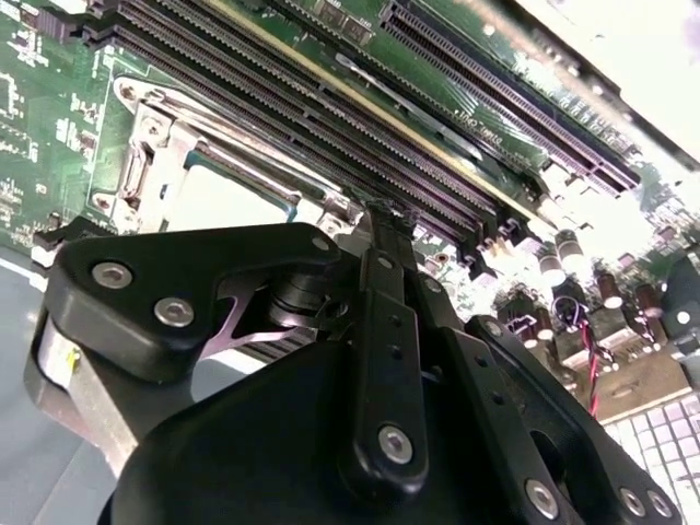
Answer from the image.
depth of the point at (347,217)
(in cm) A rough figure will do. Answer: Around 16 cm.
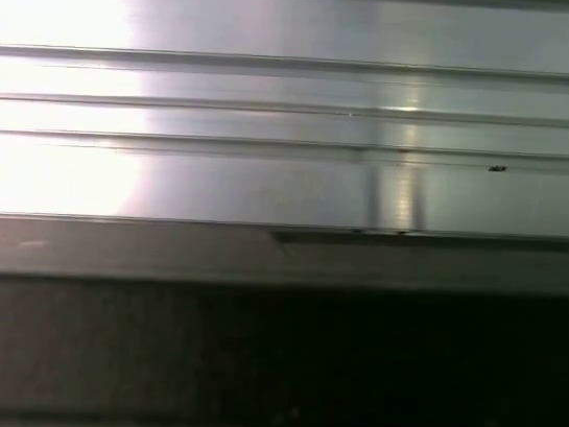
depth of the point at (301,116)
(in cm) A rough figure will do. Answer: Around 21 cm.
